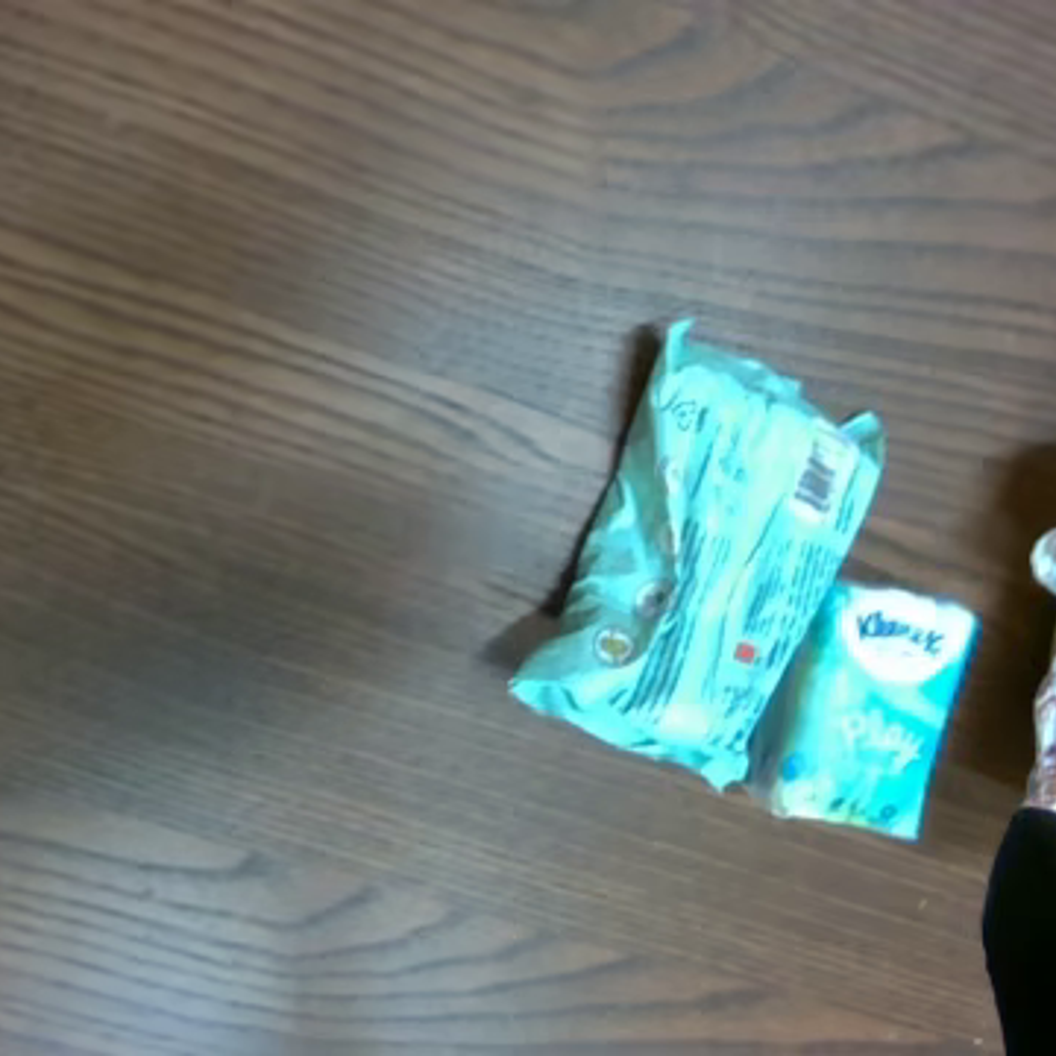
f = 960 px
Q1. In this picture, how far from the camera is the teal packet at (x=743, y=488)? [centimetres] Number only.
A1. 27.4

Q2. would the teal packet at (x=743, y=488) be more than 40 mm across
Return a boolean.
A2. true

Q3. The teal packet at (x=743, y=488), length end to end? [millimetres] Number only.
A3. 120

